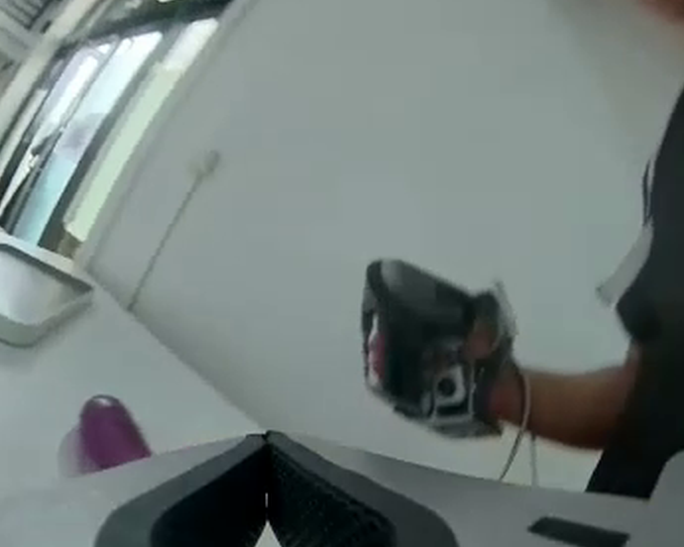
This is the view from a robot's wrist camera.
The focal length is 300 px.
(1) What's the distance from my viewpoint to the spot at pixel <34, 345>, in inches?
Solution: 10.2 in
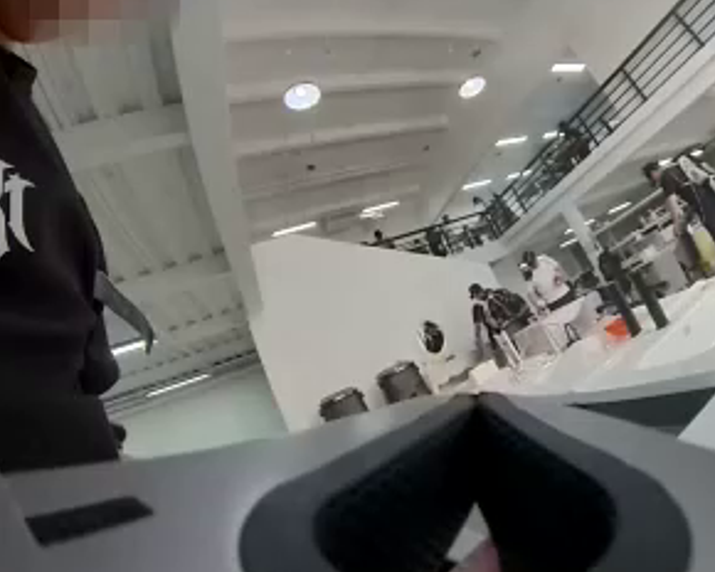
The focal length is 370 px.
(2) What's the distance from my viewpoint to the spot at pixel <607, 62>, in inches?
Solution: 155.7 in
